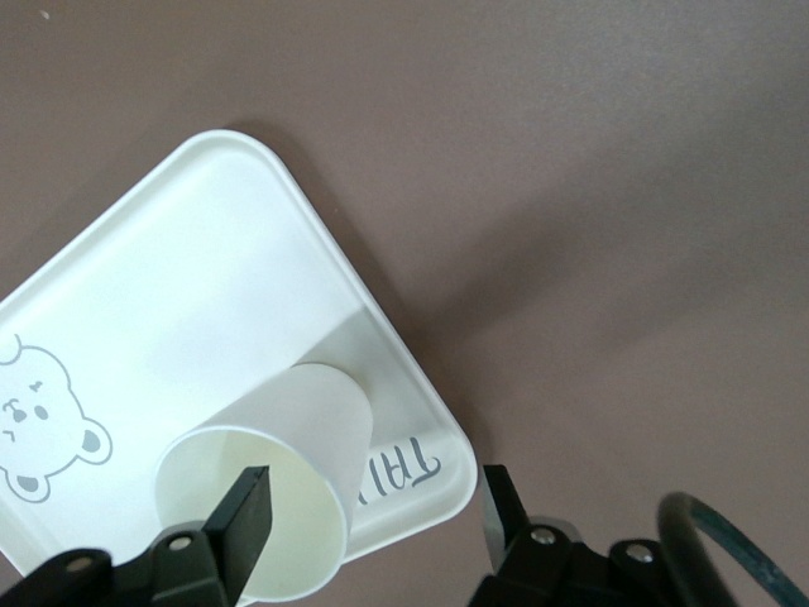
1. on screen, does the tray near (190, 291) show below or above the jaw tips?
Above.
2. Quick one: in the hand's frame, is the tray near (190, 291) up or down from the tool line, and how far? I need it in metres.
Up: 0.056 m.
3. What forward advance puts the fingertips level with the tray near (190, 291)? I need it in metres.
0.096 m.
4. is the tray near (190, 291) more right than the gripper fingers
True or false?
False.
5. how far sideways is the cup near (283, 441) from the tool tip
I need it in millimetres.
Left: 31 mm.
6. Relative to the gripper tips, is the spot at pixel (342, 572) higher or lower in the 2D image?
Lower.
